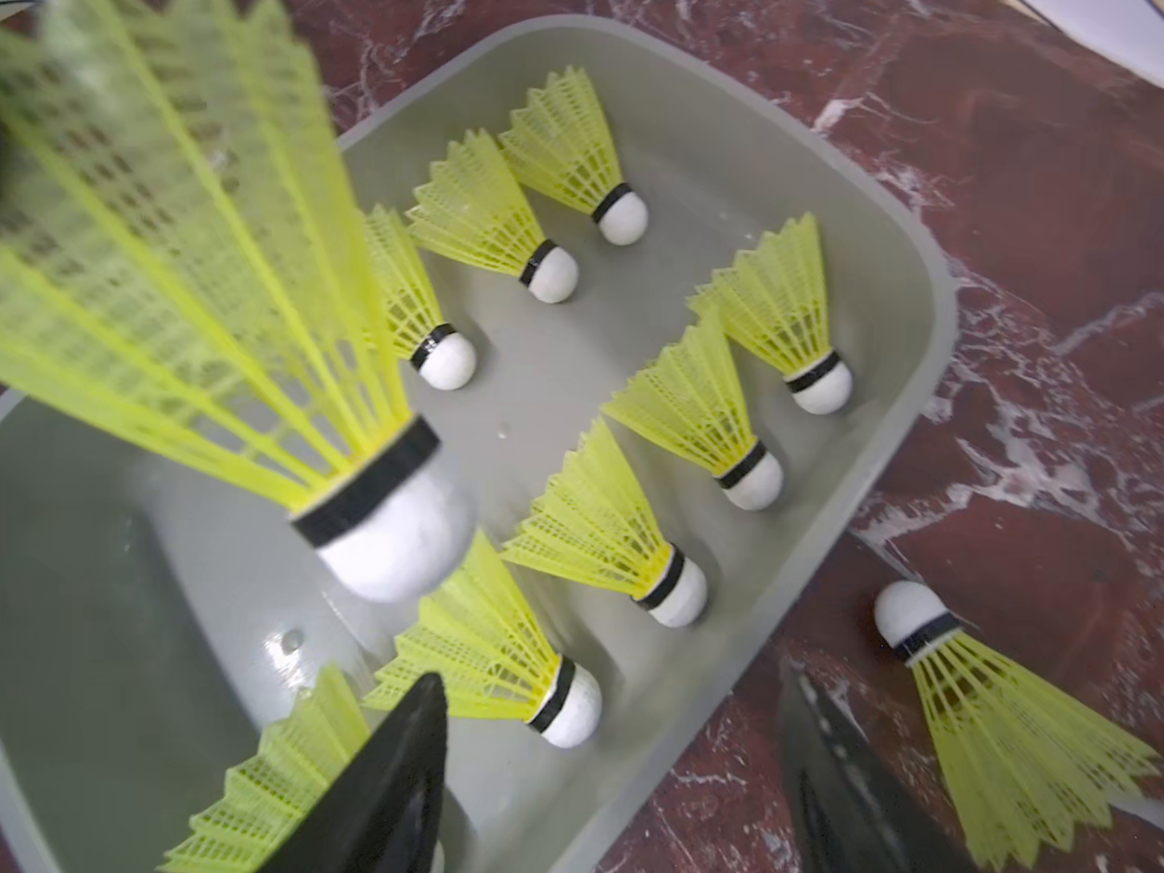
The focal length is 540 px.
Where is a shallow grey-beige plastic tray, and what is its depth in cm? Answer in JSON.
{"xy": [134, 605], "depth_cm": 22.6}
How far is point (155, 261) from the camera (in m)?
0.060
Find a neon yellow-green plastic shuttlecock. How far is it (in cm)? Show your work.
Pixel: (476, 639)
Endpoints: (418, 614), (574, 746)
Apparent size = √((574 − 418)² + (746 − 614)²) = 204 px
Physical size ≈ 7.3 cm
Depth = focal length × physical size / apparent size = 540 × 7.3 / 204 = 19.3 cm
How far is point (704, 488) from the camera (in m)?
0.244
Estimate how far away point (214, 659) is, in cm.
22.5
